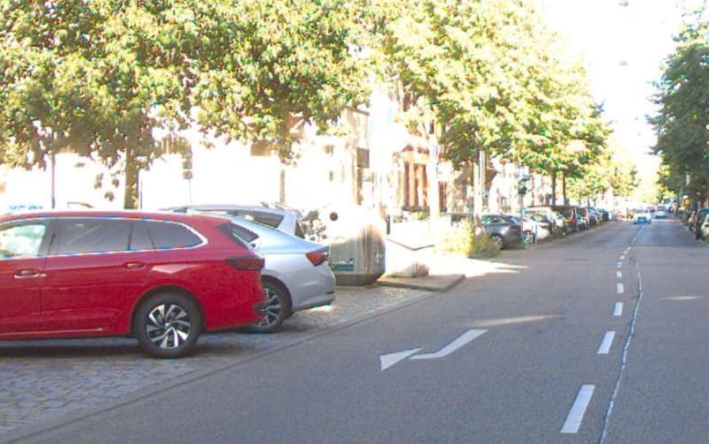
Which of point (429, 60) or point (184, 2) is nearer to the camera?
point (184, 2)

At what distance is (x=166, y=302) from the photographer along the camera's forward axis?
15.1 meters

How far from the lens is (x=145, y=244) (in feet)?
50.3

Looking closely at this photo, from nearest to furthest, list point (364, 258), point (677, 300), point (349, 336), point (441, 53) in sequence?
point (349, 336)
point (677, 300)
point (364, 258)
point (441, 53)

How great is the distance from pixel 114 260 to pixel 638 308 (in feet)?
34.9

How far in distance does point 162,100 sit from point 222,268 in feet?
29.0

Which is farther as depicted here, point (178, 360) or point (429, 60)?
point (429, 60)

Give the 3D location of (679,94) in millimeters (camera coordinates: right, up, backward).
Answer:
(16468, 6141, -70987)

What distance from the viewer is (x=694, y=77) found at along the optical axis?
70415 mm

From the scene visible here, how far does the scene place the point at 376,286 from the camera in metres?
29.1

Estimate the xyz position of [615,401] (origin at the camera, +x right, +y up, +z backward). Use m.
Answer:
(2.18, -1.44, -11.83)

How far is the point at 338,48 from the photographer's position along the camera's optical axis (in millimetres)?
25491

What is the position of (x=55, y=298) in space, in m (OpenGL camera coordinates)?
(-3.00, -0.74, -14.97)

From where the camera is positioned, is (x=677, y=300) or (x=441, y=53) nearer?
(x=677, y=300)

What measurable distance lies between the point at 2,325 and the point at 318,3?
1117cm

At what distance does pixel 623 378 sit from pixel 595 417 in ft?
8.60

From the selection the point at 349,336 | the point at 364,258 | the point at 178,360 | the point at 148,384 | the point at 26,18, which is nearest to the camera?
the point at 148,384

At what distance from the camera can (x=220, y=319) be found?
15289mm

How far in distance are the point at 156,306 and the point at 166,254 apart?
0.54 m

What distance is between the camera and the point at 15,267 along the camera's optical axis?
14.9 meters

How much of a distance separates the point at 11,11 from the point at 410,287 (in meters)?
9.85

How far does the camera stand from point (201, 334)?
596 inches

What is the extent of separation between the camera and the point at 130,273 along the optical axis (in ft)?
49.5
